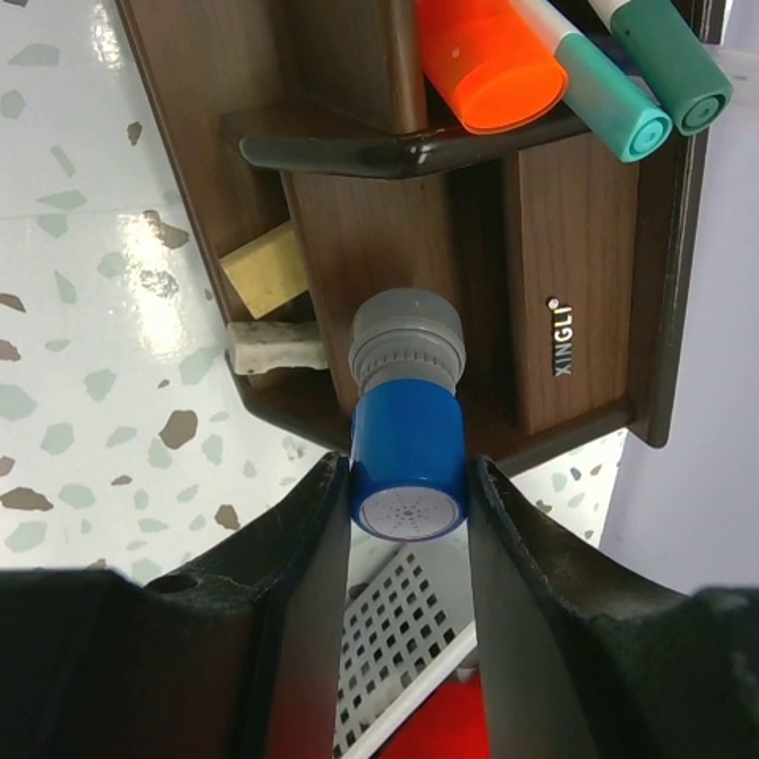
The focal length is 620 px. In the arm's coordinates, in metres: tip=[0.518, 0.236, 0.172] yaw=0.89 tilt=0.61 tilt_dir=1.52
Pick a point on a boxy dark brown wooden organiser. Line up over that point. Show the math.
Boxy dark brown wooden organiser: at (304, 90)
Spot straight below the gripper: (408, 463)
Gap right in the picture ≈ 0.018 m (as if seen from straight overhead; perspective puts the point's pixel left of the landing spot)
Gap up in the picture ≈ 0.074 m
Picture right, in the arm's axes = (cos(yaw), sin(yaw)) = (cos(0.89), sin(0.89)) = (0.629, 0.777)
Picture up, in the arm's axes = (-sin(yaw), cos(yaw)) = (-0.777, 0.629)
Move = gap right · picture right + gap up · picture up = 0.018 · (0.629, 0.777) + 0.074 · (-0.777, 0.629) = (-0.046, 0.061) m
Goal = tip + move = (0.518, 0.236) + (-0.046, 0.061) = (0.472, 0.297) m
Distance to move = √((-0.046)² + 0.061²) = 0.076 m
Lined up already (within 0.02 m)? 0.076 ≥ 0.02, so no
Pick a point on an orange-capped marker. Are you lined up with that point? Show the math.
Orange-capped marker: at (498, 78)
Spot straight below the gripper: (408, 463)
Gap right in the picture ≈ 0.027 m
Gap up in the picture ≈ 0.082 m
Picture right, in the arm's axes = (cos(yaw), sin(yaw)) = (cos(0.89), sin(0.89)) = (0.629, 0.777)
Picture up, in the arm's axes = (-sin(yaw), cos(yaw)) = (-0.777, 0.629)
Move = gap right · picture right + gap up · picture up = 0.027 · (0.629, 0.777) + 0.082 · (-0.777, 0.629) = (-0.047, 0.073) m
Goal = tip + move = (0.518, 0.236) + (-0.047, 0.073) = (0.471, 0.309) m
Distance to move = √((-0.047)² + 0.073²) = 0.087 m
Lined up (within 0.02 m)? 0.087 ≥ 0.02, so no
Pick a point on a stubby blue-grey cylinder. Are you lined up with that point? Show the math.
Stubby blue-grey cylinder: at (407, 356)
Spot straight below the gripper: (408, 463)
Gap right in the picture ≈ 0.007 m
Gap up in the picture ≈ 0.021 m
Picture right, in the arm's axes = (cos(yaw), sin(yaw)) = (cos(0.89), sin(0.89)) = (0.629, 0.777)
Picture up, in the arm's axes = (-sin(yaw), cos(yaw)) = (-0.777, 0.629)
Move = gap right · picture right + gap up · picture up = 0.007 · (0.629, 0.777) + 0.021 · (-0.777, 0.629) = (-0.012, 0.019) m
Goal = tip + move = (0.518, 0.236) + (-0.012, 0.019) = (0.506, 0.255) m
Distance to move = √((-0.012)² + 0.019²) = 0.022 m
Lined up (within 0.02 m)? 0.022 ≥ 0.02, so no
